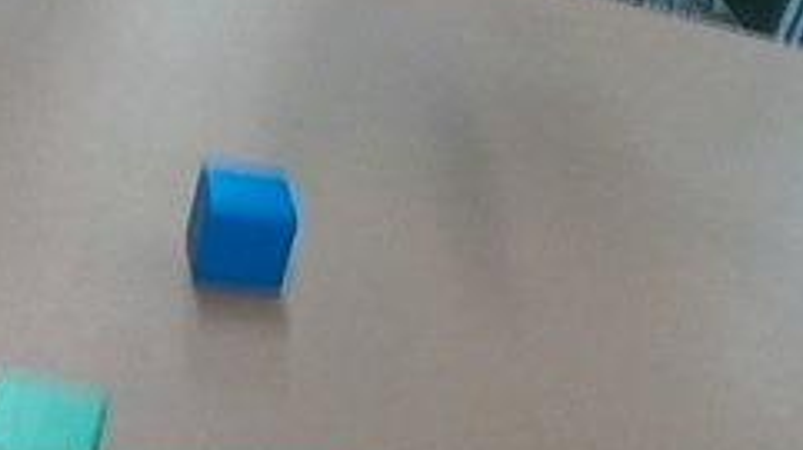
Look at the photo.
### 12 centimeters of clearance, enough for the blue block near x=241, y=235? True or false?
True.

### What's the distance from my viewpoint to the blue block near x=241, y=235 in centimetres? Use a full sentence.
Judging by eye, the blue block near x=241, y=235 is 70.3 centimeters from the camera.

